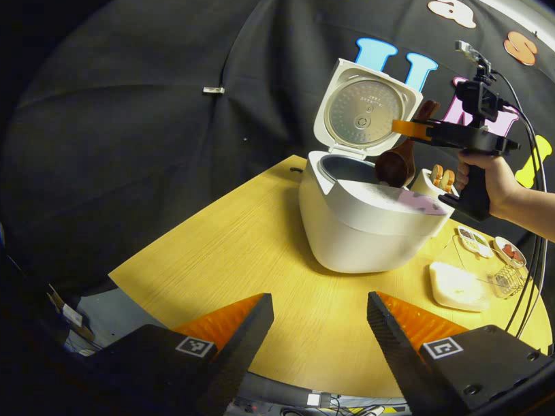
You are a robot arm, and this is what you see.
### In this photo, does the spot at (x=485, y=260) lie less than 1000 mm from the point the shot was taken from?
Yes.

### For this image, determine the depth of the bench at pixel (x=235, y=248). Answer in millimeters.
379

### i need the depth for the spot at (x=360, y=295)
Answer in millimeters.
331

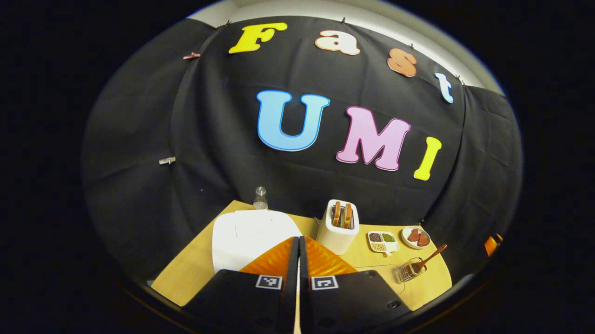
### In this photo, does the spot at (x=188, y=106) lie less than 1000 mm from the point the shot was taken from?
Yes.

### For this image, determine the depth of the spot at (x=409, y=152). Answer in millimeters.
612

### i need the depth for the spot at (x=375, y=171)
Answer in millimeters.
672

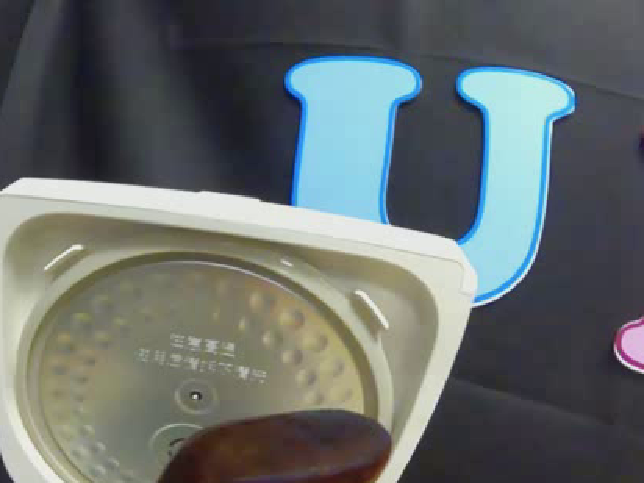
### In this photo, does the spot at (x=50, y=93) lie less than 500 mm from the point the shot was taken from?
No.

### For this image, determine the depth of the spot at (x=369, y=368). Answer in millimeters.
216

### i need the depth for the spot at (x=50, y=475)
Answer in millimeters.
219

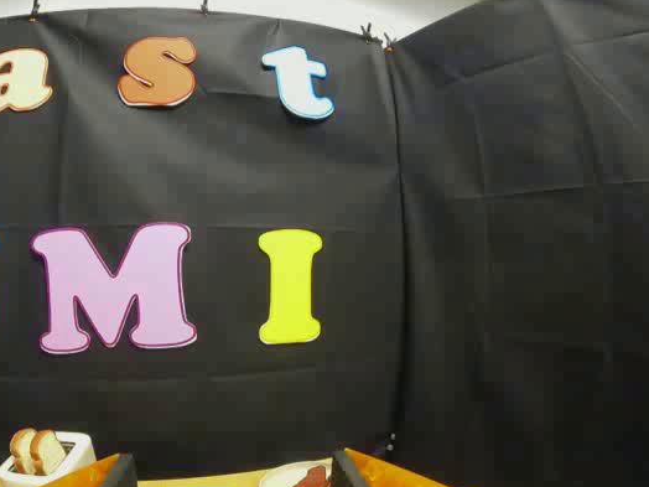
### In this photo, does the spot at (x=57, y=218) lie less than 1100 mm from the point the shot was taken from?
Yes.

### For this image, determine the depth of the spot at (x=472, y=355). Answer in millimeters.
914

### i need the depth for the spot at (x=361, y=202)
Answer in millimeters.
1086

